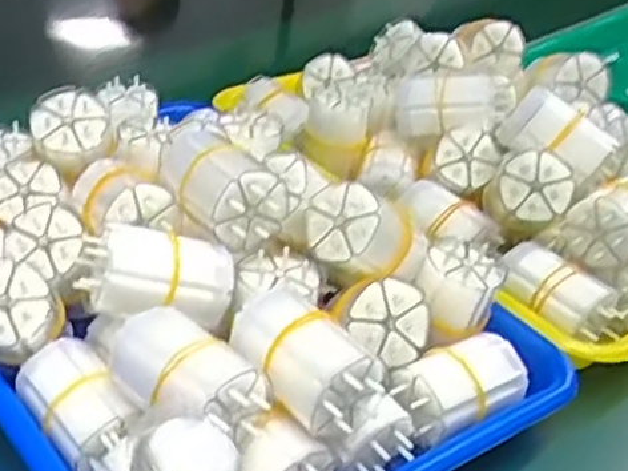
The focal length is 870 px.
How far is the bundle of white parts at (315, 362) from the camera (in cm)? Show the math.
Endpoints: (234, 314), (355, 425)
Physical span ≈ 6.6 cm
Span in the image = √((355 - 234)² + (425 - 314)²) = 164 px
Distance = focal length × physical span / span in the image = 870 × 6.6 / 164 = 35.0 cm
